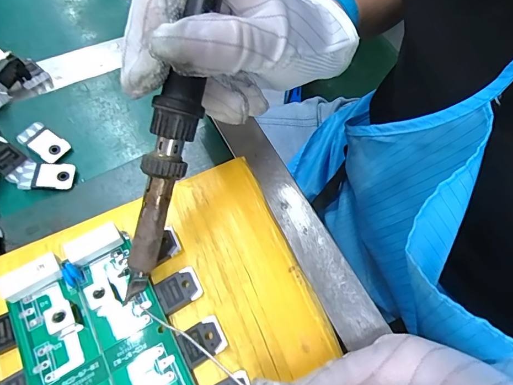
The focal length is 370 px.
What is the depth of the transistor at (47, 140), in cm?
22.4
